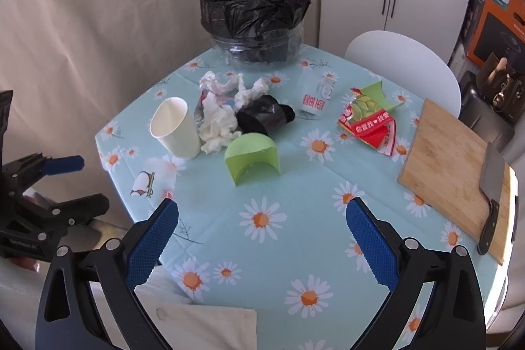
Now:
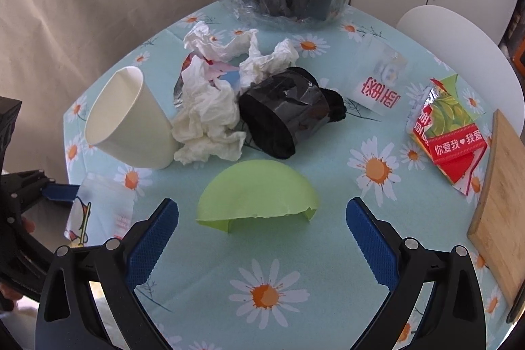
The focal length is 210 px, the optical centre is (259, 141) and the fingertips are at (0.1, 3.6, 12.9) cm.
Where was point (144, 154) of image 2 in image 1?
[185, 147]
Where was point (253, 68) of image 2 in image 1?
[242, 97]
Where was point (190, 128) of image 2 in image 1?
[211, 131]
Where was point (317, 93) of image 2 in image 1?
[277, 107]
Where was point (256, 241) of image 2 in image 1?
[252, 188]
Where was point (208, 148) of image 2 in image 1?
[221, 141]
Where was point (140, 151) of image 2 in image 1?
[183, 145]
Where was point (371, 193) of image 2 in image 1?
[315, 158]
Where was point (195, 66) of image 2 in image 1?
[210, 98]
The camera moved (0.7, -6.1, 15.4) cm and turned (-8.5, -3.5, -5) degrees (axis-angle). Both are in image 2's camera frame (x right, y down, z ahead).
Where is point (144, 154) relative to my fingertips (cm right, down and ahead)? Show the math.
Same point in image 1: (185, 147)
Lens distortion: too large to triangulate
Depth ≈ 16.8 cm
Right of the camera ≈ -10.3 cm
Down from the camera ≈ 1.1 cm
Offset = (right, down, depth) - fingertips = (-10.3, 1.1, 16.8) - (0.1, 3.6, 12.9) = (-10.4, -2.5, 3.9) cm
Between the fingers? no
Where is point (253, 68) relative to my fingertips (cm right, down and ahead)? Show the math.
Same point in image 1: (242, 97)
Lens distortion: small
Without the rotation = (242, 97) rotated by (8.5, 3.5, 5) degrees = (260, 63)
Shift in x = 260 - 253 = 7 px, too small to triangulate
Depth ≈ 19.2 cm
Right of the camera ≈ -0.6 cm
Down from the camera ≈ -7.0 cm
Offset = (right, down, depth) - fingertips = (-0.6, -7.0, 19.2) - (0.1, 3.6, 12.9) = (-0.7, -10.6, 6.3) cm
Between the fingers? no
